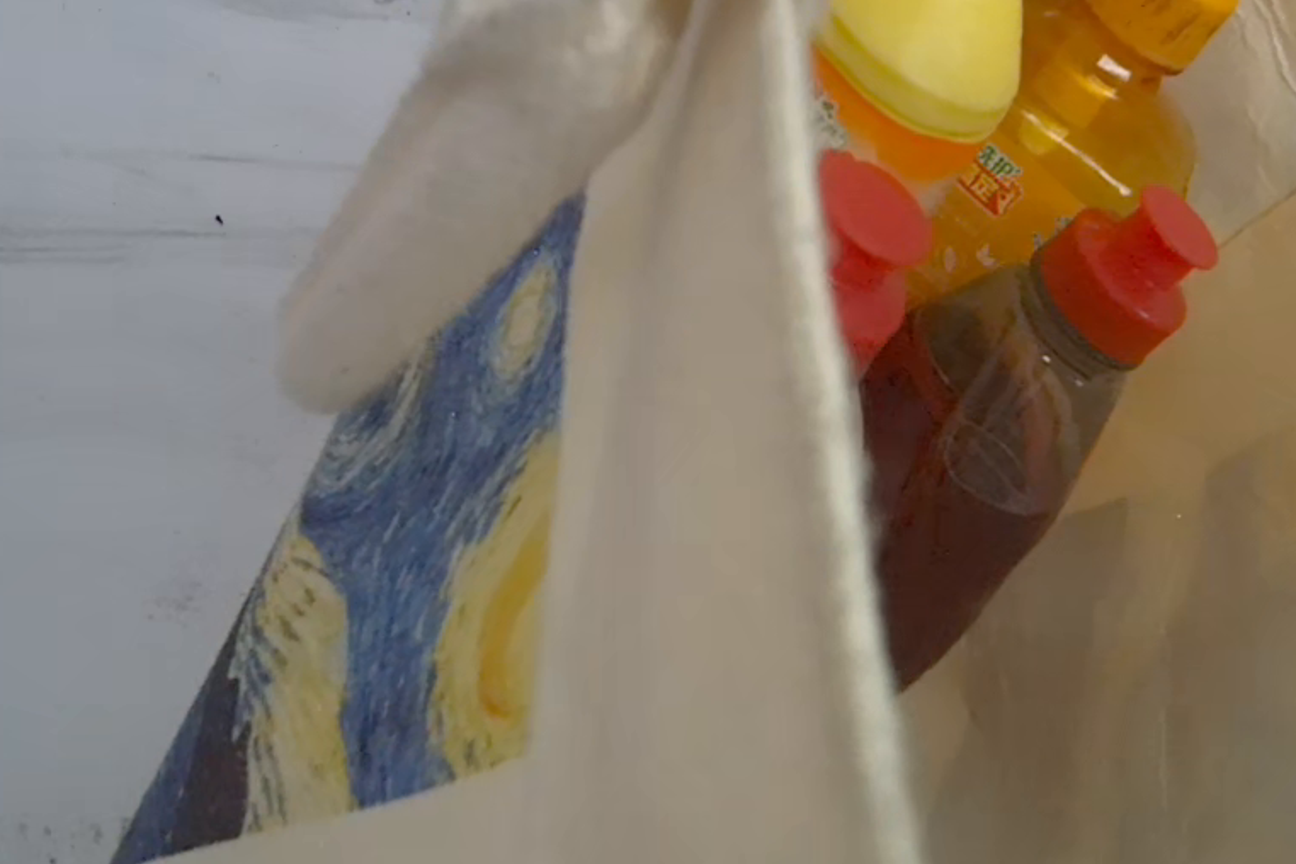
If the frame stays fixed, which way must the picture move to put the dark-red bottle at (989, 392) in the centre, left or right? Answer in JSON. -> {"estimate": "left"}
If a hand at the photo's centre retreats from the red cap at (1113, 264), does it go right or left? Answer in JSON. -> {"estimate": "left"}
